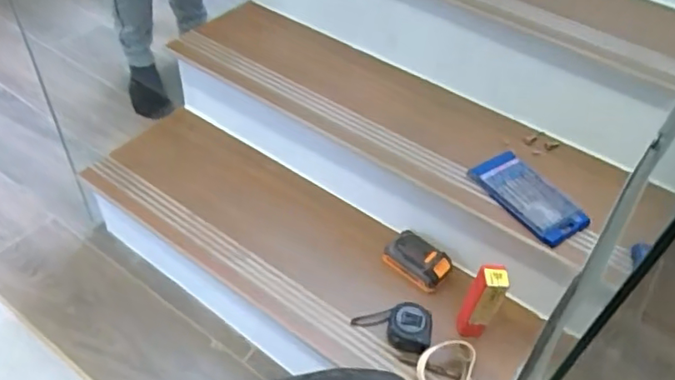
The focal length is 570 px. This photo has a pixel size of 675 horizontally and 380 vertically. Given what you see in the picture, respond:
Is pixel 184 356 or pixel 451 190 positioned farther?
pixel 184 356

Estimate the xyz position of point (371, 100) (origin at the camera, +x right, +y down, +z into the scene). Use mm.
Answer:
(68, -181, 1156)

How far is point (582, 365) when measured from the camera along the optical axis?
1.165m

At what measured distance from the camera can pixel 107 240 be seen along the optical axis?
1.301m

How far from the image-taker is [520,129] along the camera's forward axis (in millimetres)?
1085

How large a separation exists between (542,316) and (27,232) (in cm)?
111.4

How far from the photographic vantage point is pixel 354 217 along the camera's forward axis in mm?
1135

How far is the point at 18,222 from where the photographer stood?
4.324ft

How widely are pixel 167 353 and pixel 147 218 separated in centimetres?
27.1

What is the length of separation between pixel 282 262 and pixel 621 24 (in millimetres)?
815

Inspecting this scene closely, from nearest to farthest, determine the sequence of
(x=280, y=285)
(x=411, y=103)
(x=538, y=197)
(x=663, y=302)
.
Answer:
(x=538, y=197), (x=280, y=285), (x=411, y=103), (x=663, y=302)

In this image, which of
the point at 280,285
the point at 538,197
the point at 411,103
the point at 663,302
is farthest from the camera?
the point at 663,302

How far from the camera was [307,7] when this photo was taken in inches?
49.13

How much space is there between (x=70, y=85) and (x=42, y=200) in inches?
16.23

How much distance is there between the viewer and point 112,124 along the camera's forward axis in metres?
1.541

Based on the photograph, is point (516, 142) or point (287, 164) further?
point (287, 164)

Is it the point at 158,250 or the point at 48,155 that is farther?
the point at 48,155

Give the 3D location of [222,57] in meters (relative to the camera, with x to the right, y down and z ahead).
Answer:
(-0.226, -0.261, 1.130)

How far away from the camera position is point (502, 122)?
1.103 m

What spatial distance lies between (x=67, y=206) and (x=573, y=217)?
1.109m

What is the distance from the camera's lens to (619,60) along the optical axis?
0.944 m

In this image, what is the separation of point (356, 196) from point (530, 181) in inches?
13.16

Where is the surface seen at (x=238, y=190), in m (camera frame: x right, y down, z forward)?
(-0.201, 0.001, 1.164)
